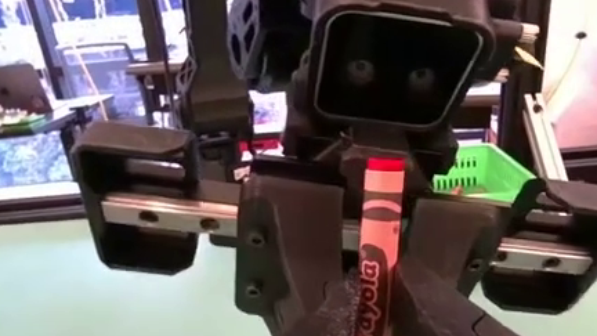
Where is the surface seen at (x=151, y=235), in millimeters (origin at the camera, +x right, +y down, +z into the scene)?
(-55, 25, 168)

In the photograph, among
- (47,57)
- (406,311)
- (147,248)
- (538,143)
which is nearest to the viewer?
(406,311)

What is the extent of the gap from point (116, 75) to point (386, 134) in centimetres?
303.5

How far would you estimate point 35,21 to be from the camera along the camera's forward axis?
2.967m

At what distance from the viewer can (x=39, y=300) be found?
1.284 ft

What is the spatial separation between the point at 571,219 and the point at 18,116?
2103 millimetres

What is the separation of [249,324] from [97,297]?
0.147 m

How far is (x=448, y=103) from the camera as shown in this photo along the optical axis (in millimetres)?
141

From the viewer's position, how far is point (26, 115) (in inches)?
74.26

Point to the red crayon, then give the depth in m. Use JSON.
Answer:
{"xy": [371, 295], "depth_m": 0.091}

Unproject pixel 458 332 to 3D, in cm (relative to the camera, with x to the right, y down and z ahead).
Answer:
(2.4, 2.5, 6.5)

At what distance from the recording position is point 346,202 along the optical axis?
0.144 m

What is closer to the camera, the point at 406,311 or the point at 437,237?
the point at 406,311

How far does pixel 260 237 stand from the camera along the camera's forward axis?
13.1 centimetres

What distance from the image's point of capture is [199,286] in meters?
0.387

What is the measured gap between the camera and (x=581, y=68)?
9.163 feet

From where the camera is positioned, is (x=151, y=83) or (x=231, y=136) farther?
(x=151, y=83)

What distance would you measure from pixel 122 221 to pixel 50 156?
3.307 m
